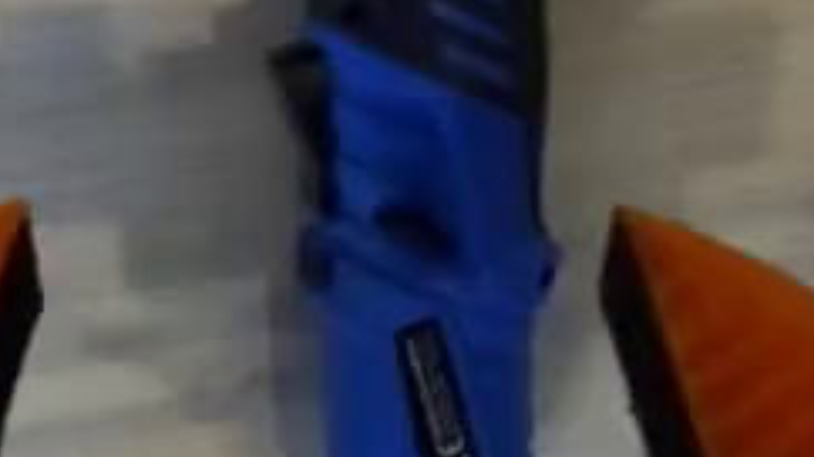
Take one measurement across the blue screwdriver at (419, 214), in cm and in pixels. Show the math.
Actual size ~ 4.6 cm
Endpoints: (308, 220), (540, 209)
Size in the image = sqrt((540 - 308)**2 + (220 - 209)**2) = 232 px
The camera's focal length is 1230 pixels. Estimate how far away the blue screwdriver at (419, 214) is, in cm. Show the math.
Distance = focal length * actual size / size in the image = 1230 * 4.6 / 232 = 24.4 cm
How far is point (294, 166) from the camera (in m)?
0.269
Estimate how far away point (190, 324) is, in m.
0.280
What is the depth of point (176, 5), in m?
0.251
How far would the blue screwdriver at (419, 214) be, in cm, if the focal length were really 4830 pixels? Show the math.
Distance = focal length * actual size / size in the image = 4830 * 4.6 / 232 = 95.8 cm
